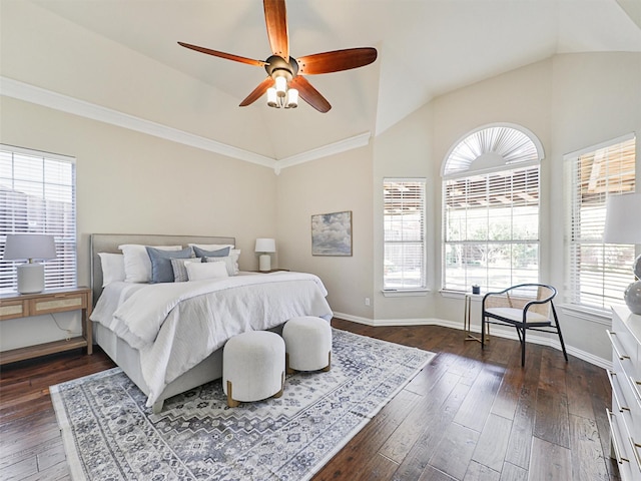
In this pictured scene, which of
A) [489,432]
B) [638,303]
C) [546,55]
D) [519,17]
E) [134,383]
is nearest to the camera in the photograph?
[638,303]

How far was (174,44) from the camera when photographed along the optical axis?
10.5 ft

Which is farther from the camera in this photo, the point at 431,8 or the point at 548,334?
the point at 548,334

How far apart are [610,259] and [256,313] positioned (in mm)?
3554

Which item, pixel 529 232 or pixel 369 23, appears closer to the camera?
pixel 369 23

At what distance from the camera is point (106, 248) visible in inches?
136

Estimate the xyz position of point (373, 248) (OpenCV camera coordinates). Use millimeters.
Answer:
(802, 115, 4262)

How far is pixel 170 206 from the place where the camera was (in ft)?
13.6

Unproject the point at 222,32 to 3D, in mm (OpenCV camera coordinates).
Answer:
(-1066, -2268, 3051)

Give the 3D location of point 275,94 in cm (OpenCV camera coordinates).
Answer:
(-39, -128, 245)

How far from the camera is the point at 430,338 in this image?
12.0ft

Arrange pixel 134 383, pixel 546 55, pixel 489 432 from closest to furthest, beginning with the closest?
pixel 489 432 < pixel 134 383 < pixel 546 55

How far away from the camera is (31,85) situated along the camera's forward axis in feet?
9.69

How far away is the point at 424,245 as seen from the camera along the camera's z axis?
431cm

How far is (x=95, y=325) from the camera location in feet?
10.6

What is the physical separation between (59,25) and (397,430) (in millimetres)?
4704

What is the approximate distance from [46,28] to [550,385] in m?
5.77

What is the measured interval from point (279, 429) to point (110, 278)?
108 inches

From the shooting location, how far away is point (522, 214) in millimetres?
3635

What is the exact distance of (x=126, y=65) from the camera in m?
3.33

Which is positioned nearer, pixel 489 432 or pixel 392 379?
pixel 489 432

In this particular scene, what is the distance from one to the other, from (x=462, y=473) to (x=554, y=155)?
3.56 meters

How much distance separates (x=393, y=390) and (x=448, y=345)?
1.41 meters
